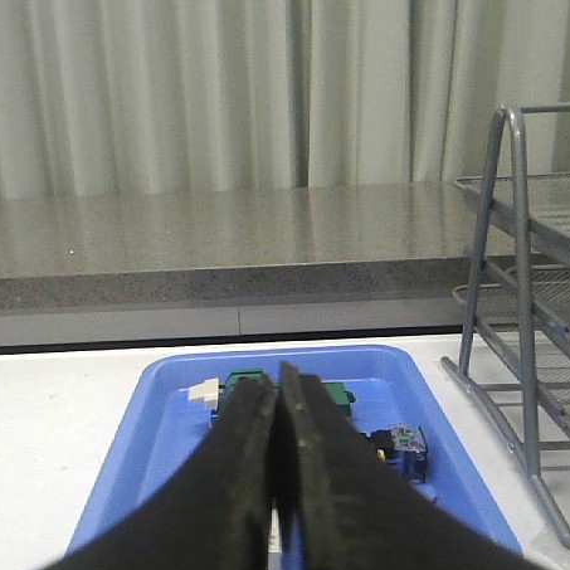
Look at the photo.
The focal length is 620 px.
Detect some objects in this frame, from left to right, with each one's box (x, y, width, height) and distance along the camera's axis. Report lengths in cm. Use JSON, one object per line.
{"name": "blue tray", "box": [69, 345, 452, 209], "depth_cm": 55.3}
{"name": "green plastic part", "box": [215, 369, 141, 49], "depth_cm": 53.0}
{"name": "black plastic part", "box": [370, 429, 26, 32], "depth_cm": 46.3}

